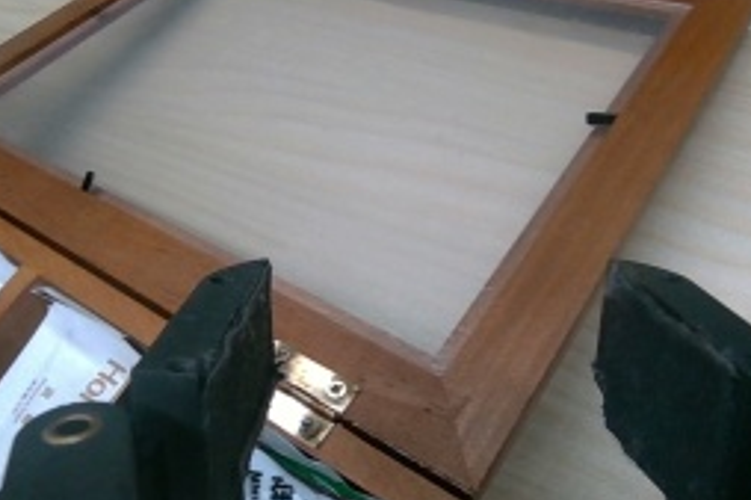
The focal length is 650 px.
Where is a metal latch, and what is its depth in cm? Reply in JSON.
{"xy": [314, 394], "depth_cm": 13.2}
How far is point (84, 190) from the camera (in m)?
0.191
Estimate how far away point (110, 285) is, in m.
0.163
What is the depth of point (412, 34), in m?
0.261
